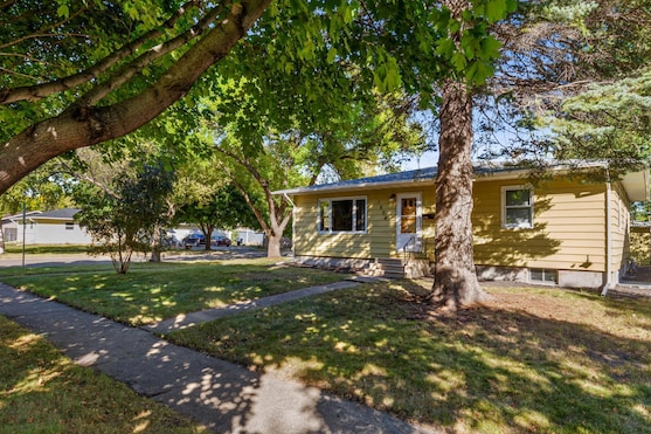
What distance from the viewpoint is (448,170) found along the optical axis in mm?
6944

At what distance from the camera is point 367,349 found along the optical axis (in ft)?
14.8

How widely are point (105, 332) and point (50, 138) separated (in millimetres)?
4099

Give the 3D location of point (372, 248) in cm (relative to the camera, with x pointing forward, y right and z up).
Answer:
(1287, 172, -115)

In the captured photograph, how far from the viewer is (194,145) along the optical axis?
715 centimetres

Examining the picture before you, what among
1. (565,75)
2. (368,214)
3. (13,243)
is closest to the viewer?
(565,75)

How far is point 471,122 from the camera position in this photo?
6.98m

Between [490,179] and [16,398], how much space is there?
10737mm

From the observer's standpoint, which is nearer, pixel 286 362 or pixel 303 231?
pixel 286 362

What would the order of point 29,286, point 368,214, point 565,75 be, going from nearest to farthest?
point 565,75
point 29,286
point 368,214

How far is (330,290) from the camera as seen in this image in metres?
8.59

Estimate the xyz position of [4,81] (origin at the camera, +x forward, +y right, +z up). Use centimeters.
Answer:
(588, -507, 214)

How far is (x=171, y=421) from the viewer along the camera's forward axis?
2953 millimetres

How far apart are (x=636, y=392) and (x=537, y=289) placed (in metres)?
5.62

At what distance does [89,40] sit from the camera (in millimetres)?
5435

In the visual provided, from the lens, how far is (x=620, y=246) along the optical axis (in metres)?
10.5

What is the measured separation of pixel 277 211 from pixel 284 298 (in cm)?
1444

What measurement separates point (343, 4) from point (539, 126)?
4.97 meters

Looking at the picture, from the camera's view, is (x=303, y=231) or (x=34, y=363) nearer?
(x=34, y=363)

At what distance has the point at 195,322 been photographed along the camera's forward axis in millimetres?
5861

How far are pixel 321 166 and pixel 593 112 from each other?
14449 millimetres

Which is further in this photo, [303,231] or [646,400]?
[303,231]

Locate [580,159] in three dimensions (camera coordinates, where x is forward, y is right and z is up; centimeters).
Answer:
(659, 484, 108)
